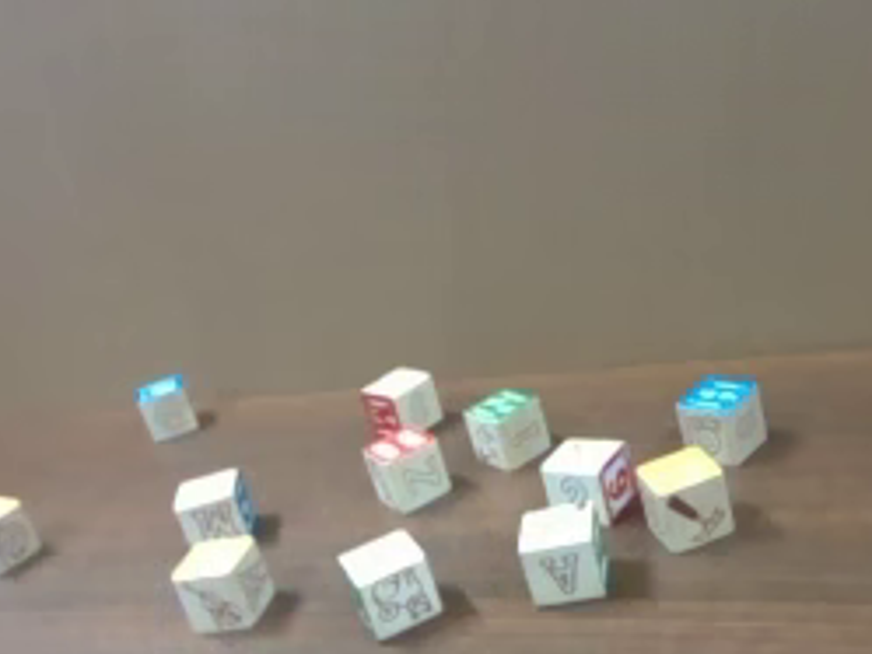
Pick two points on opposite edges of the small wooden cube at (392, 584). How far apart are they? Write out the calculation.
True size ≈ 3.7 cm
Edges: (375, 543), (411, 627)
Size in the image = sqrt((411 - 375)^2 + (627 - 543)^2) = 91 px
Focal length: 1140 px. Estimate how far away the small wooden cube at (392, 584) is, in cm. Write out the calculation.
Depth = focal length * true size / size in the image = 1140 * 3.7 / 91 = 46.4 cm
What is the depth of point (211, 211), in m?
0.707
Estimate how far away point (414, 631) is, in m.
0.462
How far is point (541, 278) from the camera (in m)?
0.661
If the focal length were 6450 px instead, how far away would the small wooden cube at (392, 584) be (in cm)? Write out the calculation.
Depth = focal length * true size / size in the image = 6450 * 3.7 / 91 = 262.3 cm
